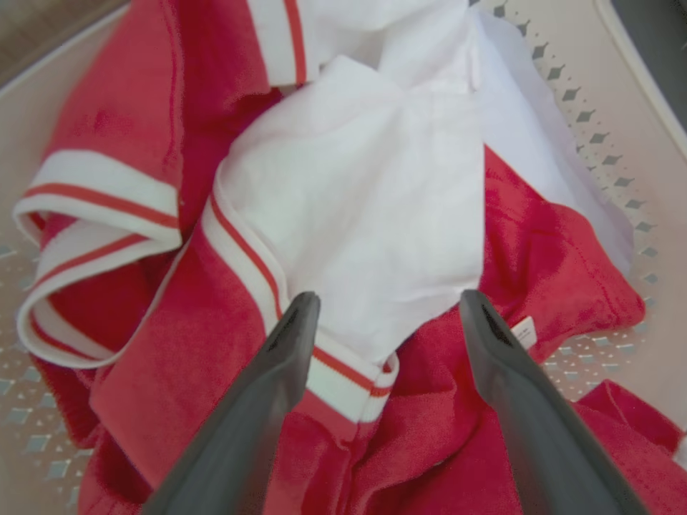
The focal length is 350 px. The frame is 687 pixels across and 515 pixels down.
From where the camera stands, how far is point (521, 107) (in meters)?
0.170

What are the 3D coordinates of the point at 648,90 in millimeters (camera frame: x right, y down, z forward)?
(122, -68, 125)

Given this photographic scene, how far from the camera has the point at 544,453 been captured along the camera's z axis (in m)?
0.057

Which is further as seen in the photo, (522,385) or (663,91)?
(663,91)

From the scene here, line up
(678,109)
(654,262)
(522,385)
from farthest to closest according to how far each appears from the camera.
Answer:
(654,262), (678,109), (522,385)

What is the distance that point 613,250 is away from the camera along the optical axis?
16.4cm

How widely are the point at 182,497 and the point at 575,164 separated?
0.198 meters

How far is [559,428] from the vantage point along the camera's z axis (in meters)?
0.057

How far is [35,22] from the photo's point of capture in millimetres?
109

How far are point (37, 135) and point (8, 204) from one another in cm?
3.3

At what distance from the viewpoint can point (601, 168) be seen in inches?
6.12

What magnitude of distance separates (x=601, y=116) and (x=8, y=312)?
0.275m

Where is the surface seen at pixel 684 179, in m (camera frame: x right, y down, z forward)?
(0.140, -0.033, 0.127)

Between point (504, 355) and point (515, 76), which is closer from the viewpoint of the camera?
point (504, 355)

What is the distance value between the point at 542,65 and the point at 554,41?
11 millimetres

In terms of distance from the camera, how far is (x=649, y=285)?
0.149 m

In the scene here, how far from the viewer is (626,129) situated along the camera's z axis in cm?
13.8

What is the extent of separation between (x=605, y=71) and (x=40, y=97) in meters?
0.214

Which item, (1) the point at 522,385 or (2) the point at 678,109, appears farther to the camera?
(2) the point at 678,109

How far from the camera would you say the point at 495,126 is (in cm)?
17.5

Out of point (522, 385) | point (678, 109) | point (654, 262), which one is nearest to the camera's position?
point (522, 385)

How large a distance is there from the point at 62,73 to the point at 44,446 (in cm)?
14.3

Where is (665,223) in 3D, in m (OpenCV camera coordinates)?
(0.142, -0.016, 0.137)
